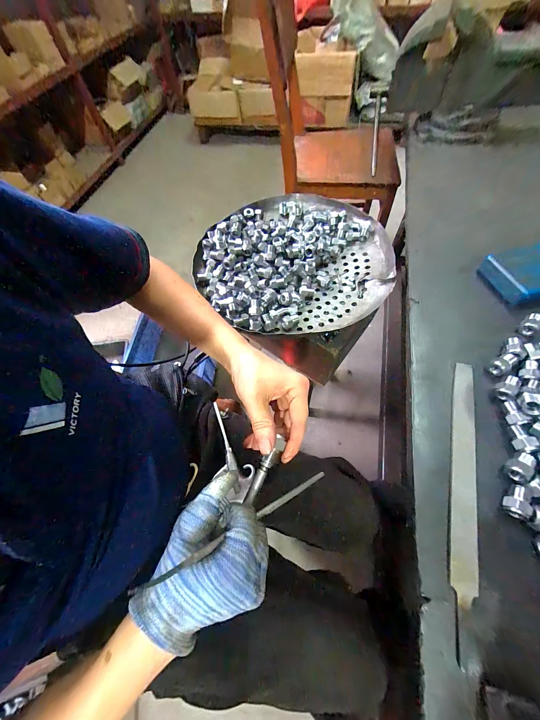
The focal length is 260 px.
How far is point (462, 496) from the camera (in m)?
0.28
